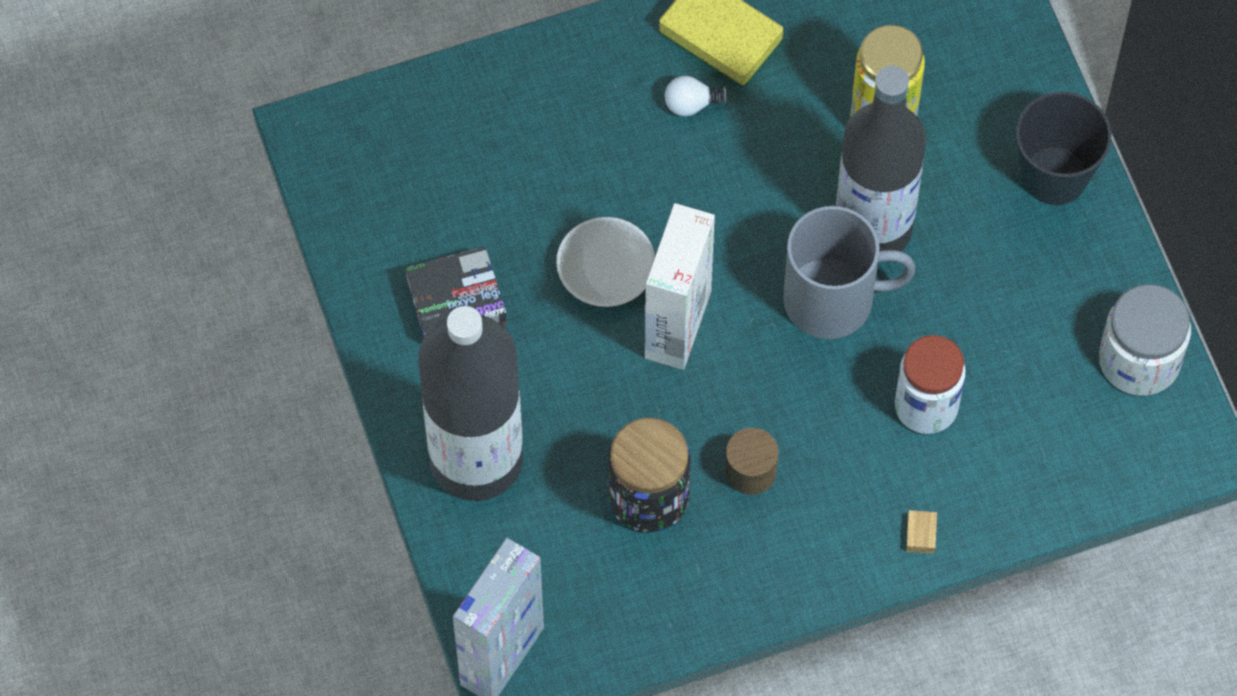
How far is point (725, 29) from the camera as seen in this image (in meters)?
4.00

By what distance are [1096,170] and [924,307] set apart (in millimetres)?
225

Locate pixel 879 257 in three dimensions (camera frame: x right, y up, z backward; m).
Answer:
(0.244, 0.085, -3.827)

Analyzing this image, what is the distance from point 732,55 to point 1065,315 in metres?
0.41

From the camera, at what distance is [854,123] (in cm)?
376.1

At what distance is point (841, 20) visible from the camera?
403.8 cm

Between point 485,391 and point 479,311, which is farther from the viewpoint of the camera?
point 479,311

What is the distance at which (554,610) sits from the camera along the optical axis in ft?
12.43

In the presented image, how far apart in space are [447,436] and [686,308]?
254 mm

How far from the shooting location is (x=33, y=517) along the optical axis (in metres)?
4.55

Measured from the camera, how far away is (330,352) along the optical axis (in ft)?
15.20

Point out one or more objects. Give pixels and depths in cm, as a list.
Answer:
- cup (1061, 146): 397.3 cm
- bulb (691, 95): 396.4 cm

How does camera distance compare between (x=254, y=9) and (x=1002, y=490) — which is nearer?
(x=1002, y=490)

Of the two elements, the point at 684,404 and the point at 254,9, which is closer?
the point at 684,404

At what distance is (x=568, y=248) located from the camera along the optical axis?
154.43 inches

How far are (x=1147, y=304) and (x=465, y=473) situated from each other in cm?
65.2

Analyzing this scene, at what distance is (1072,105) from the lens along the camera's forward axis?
3.92 meters

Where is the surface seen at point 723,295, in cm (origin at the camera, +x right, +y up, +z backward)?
(10.0, 5.0, -391.8)
